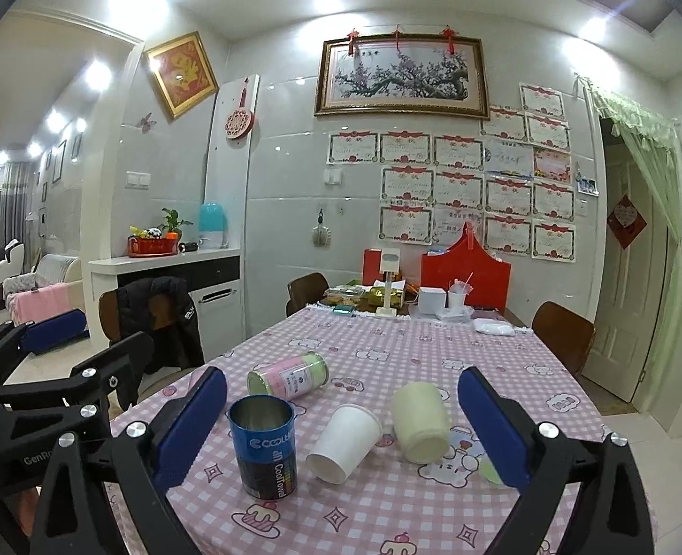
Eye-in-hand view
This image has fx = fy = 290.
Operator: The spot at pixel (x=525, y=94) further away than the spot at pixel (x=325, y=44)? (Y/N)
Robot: N
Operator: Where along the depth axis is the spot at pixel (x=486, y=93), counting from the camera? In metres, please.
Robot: 1.18 m
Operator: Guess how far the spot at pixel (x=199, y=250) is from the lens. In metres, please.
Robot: 1.52 m
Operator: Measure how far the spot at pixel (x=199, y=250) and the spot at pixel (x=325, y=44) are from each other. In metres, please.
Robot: 1.50 m
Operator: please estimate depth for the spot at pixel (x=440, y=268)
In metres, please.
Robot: 1.22 m
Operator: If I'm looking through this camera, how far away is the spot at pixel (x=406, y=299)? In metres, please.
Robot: 1.23 m
